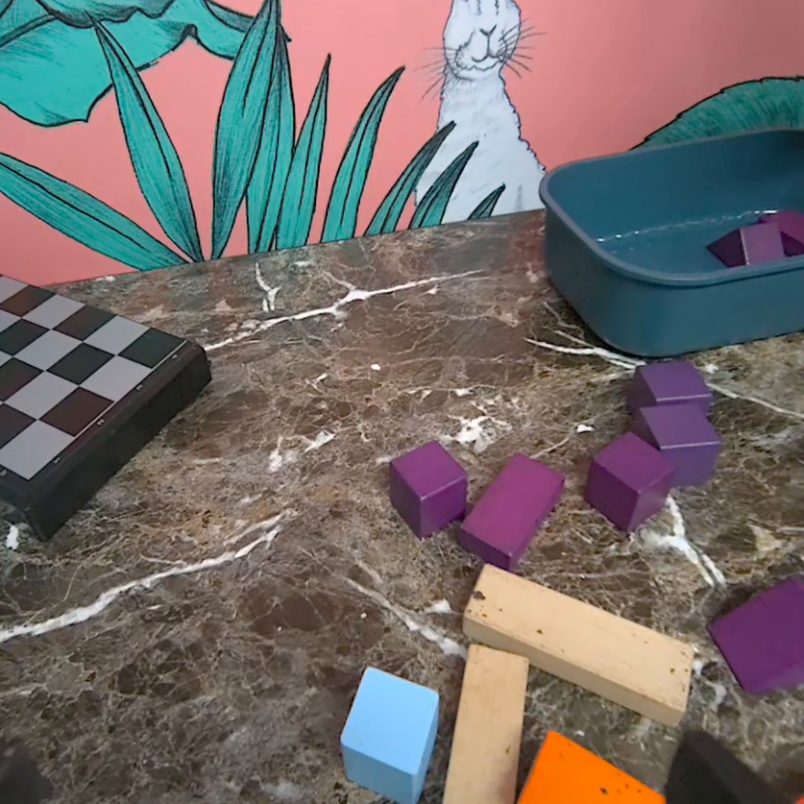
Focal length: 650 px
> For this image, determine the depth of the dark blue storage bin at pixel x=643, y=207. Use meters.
Maybe 0.506 m.
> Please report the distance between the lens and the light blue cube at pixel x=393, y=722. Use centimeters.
Maybe 23.4 cm.
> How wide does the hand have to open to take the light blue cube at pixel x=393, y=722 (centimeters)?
3.1 cm
